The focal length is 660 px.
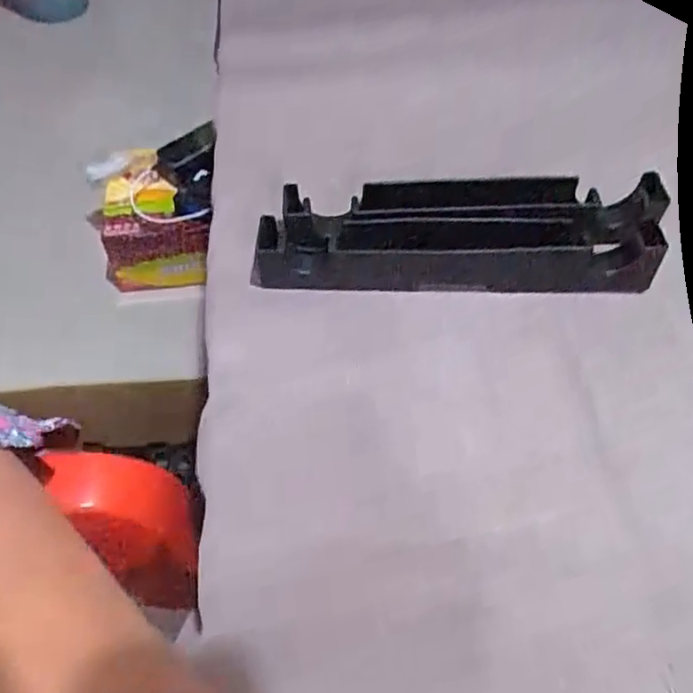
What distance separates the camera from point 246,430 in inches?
11.60

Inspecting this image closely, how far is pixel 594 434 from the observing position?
28.7 centimetres

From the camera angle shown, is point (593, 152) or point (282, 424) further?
point (593, 152)

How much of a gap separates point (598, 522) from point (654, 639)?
0.146ft

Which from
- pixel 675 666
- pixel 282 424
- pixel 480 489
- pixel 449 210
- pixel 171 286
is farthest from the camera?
pixel 171 286

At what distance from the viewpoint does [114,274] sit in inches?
40.59

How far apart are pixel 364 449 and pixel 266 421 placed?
0.05m

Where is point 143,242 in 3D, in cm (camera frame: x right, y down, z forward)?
(-30.1, -15.3, 97.4)

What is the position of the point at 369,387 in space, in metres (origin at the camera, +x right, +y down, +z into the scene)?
(0.010, 0.019, 0.302)

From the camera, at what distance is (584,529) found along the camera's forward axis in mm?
258

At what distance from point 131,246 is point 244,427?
761 mm

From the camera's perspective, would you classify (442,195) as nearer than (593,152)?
Yes

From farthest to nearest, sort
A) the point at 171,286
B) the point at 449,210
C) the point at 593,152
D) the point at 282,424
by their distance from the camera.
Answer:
the point at 171,286 → the point at 593,152 → the point at 449,210 → the point at 282,424

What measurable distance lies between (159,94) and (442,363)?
2.389 feet

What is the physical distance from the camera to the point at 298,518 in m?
0.27

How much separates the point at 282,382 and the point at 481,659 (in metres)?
0.14

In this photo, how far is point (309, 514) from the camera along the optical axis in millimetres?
270

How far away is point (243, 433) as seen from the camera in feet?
0.96

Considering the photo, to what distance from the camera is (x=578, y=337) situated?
318 mm

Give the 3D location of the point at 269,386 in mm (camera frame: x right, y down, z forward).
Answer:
(-36, 18, 306)

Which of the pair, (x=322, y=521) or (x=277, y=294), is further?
(x=277, y=294)

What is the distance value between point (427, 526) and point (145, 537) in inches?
4.60

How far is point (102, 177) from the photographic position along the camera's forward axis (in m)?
1.07
